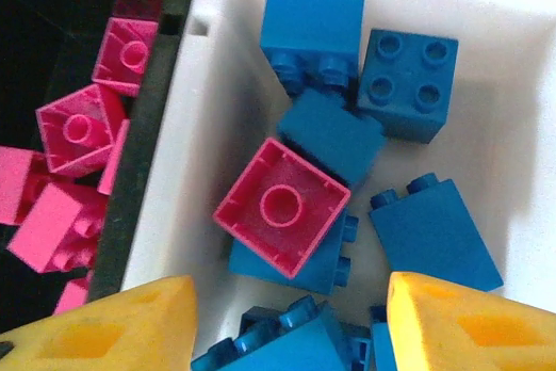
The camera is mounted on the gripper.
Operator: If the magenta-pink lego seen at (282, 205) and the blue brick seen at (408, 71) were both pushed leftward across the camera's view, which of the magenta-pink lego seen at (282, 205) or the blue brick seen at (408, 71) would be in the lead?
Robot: The magenta-pink lego.
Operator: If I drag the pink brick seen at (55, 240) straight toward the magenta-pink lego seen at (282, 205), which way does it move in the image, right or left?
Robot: Right.
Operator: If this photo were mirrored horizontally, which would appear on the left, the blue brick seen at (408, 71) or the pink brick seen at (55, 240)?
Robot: The blue brick.
